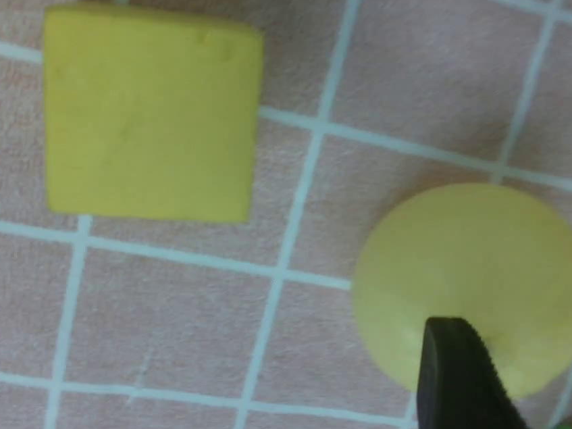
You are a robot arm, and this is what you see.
How far does the camera sit from the spot at (263,292)? Use a full sentence. -> The estimated depth of the spot at (263,292) from the camera is 15.6 cm.
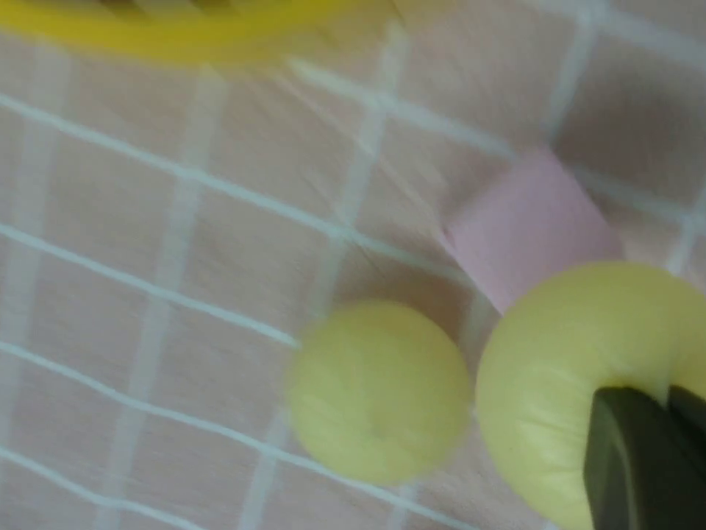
How far does the camera sit from the spot at (210,179)? Use a full sentence. -> The estimated depth of the spot at (210,179) from the camera is 19.6 cm.
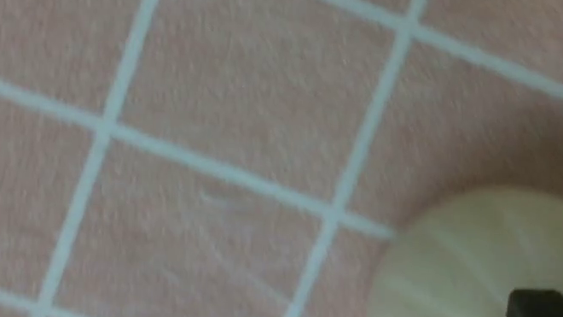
How far does the camera sit from the spot at (553,33)? Use a full sentence. -> The estimated depth of the spot at (553,33) from the camera is 15.1 cm.
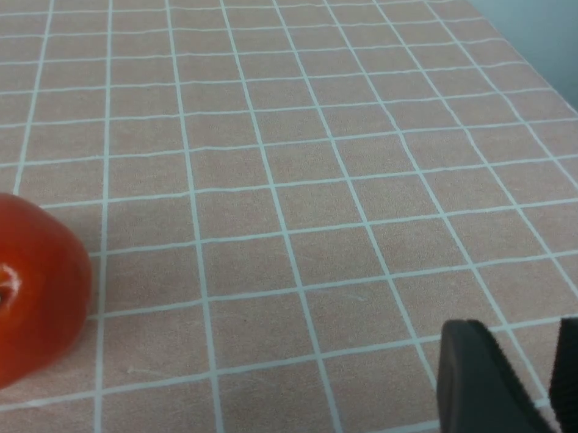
How far does the camera sit from the spot at (534,172)? Use a full sentence. -> The estimated depth of the spot at (534,172) from the camera is 35.8 cm.
